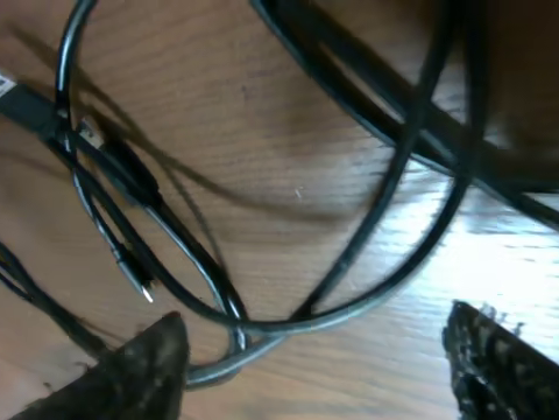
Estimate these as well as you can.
**Depth estimate for point (299,292), please. Report lengths in mm.**
154 mm

**How far does the camera sit from point (227,207), in mm?**
149 mm

**How much more remote from the camera is point (424,400) than point (239,118), in mm?**
26 mm

**In this photo, does point (256,356) lie less than 98 mm from the point the shot was taken from? (Y/N)**
N

